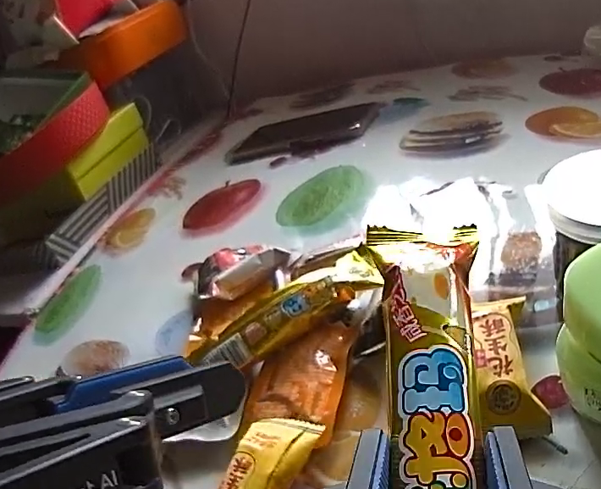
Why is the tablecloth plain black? The tablecloth isn't plain black; it is white with colourful food pictures on it.
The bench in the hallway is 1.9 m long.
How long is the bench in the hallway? 1.9 m
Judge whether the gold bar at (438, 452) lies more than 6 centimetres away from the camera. Yes.
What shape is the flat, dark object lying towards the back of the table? A thin rectangle
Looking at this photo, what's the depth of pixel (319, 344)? About 27.5 centimetres.
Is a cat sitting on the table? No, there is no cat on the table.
